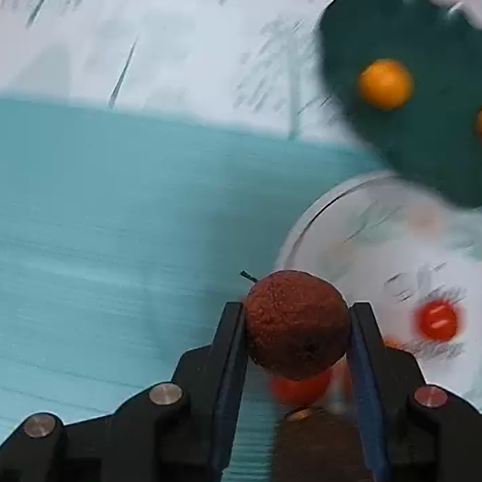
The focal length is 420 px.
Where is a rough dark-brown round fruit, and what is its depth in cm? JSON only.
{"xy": [298, 319], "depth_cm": 10.9}
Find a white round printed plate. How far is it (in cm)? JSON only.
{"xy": [394, 248], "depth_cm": 26.4}
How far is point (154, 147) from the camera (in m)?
0.250
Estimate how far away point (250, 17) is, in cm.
32.1
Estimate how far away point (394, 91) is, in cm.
28.6
